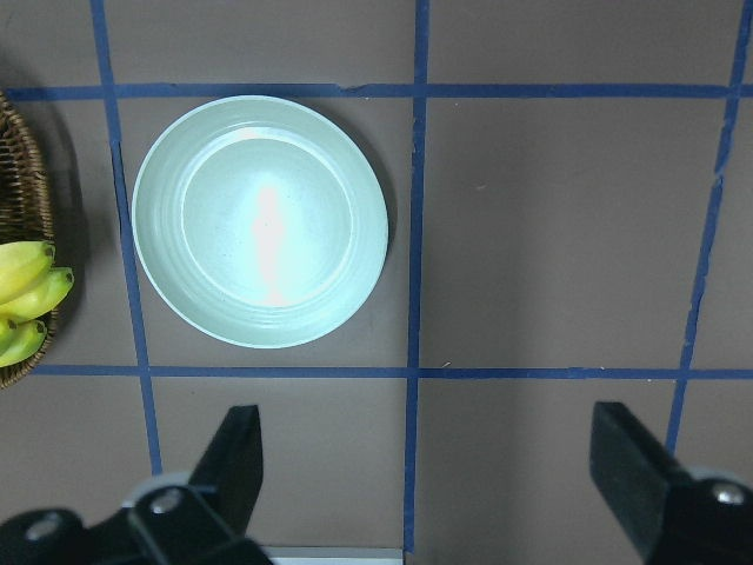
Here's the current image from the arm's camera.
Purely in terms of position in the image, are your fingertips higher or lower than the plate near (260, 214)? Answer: Lower.
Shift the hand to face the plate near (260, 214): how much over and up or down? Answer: Left: 4.7 in and up: 1.2 in.
